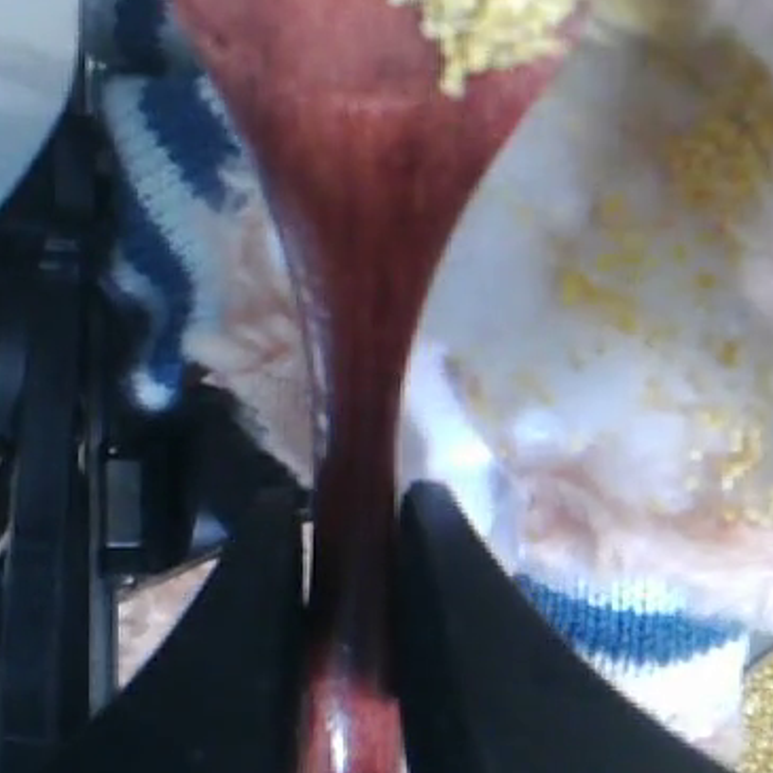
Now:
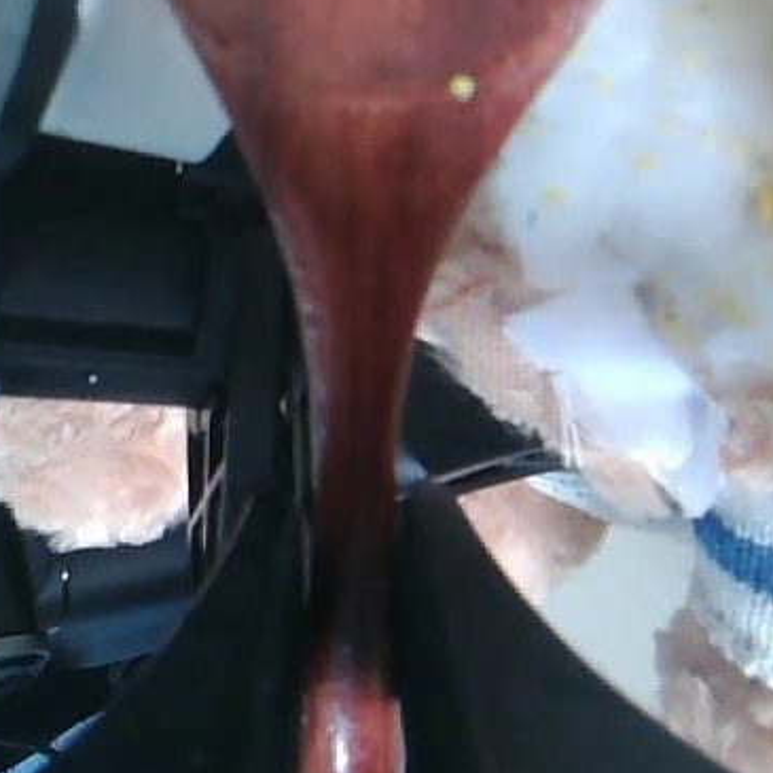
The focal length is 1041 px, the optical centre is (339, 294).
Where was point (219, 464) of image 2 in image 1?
[5, 526]
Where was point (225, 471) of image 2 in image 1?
[12, 532]
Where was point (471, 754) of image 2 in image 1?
on the gripper
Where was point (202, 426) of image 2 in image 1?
out of view
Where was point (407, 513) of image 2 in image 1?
on the gripper
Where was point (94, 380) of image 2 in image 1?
out of view
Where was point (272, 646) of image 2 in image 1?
on the gripper
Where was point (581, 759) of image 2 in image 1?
on the gripper
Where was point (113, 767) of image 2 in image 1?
on the gripper
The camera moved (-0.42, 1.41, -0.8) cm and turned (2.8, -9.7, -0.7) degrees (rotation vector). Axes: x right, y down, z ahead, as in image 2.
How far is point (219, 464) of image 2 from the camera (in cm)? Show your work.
In image 1: (5, 526)
Lens distortion: small
Without the rotation = (5, 526) rotated by (-2.8, 9.7, 0.7) degrees = (185, 567)
Shift in y = 567 − 464 = 103 px
Pixels from centre = 567 − 294 = 273 px
Depth = (focal length × move down − pixels from centre × move ahead) / shift = (1041 × 1.41 − 273 × (-0.8)) / 103 = (1467.81 − (-218.4)) / 103 = 1686.21 / 103 = 16.4 cm
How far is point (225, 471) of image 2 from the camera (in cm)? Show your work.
In image 1: (12, 532)
Lens distortion: small
Without the rotation = (12, 532) rotated by (-2.8, 9.7, 0.7) degrees = (192, 573)
Shift in y = 573 − 471 = 102 px
Pixels from centre = 573 − 294 = 279 px
Depth = (focal length × move down − pixels from centre × move ahead) / shift = (1041 × 1.41 − 279 × (-0.8)) / 102 = (1467.81 − (-223.2)) / 102 = 1691.01 / 102 = 16.6 cm
